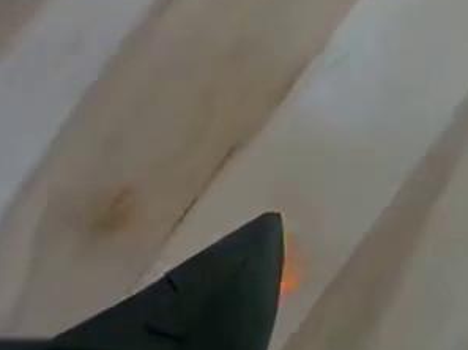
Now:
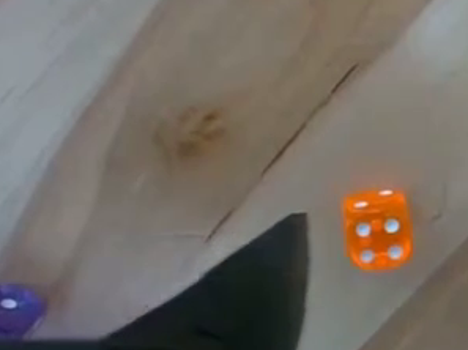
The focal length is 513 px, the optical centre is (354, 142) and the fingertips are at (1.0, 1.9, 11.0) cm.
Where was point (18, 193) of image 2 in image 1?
out of view
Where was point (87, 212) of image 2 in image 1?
[17, 291]
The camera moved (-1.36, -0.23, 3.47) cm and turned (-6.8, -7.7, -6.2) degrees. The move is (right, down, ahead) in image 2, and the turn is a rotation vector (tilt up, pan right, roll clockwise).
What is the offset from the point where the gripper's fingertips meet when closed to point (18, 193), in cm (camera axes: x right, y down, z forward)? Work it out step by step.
Same point in image 1: out of view, so can't triangulate
Estimated depth: about 11.8 cm
Right of the camera = (x - centre x) * depth / focal length = (18 - 354) * 11.8 / 513 = -7.7 cm
Down from the camera = (y - centre y) * depth / focal length = (193 - 142) * 11.8 / 513 = 1.2 cm
From the fingertips = (right, down, depth) - fingertips = (-7.7, 1.2, 11.8) - (1.0, 1.9, 11.0) = (-8.7, -0.7, 0.8) cm
Between the fingers? no
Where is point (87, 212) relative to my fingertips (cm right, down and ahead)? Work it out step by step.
Same point in image 1: (17, 291)
Lens distortion: small
With the camera's turn undone = (17, 291) rotated by (6.8, 7.7, 6.2) degrees = (105, 189)
Parallax in y = 189 - 212 = -23 px
Pixels from centre = 189 - 142 = 47 px
Depth = (focal length * move down - pixels from centre * move ahead) / parallax = (513 * (-0.23) - 47 * 3.47) / (-23) = (-117.99 - 163.09) / (-23) = -281.08 / (-23) = 12.2 cm
Right of the camera = (x - centre x) * depth / focal length = (87 - 354) * 12.2 / 513 = -6.3 cm
Down from the camera = (y - centre y) * depth / focal length = (212 - 142) * 12.2 / 513 = 1.7 cm
From the fingertips = (right, down, depth) - fingertips = (-6.3, 1.7, 12.2) - (1.0, 1.9, 11.0) = (-7.3, -0.2, 1.2) cm
Between the fingers? no
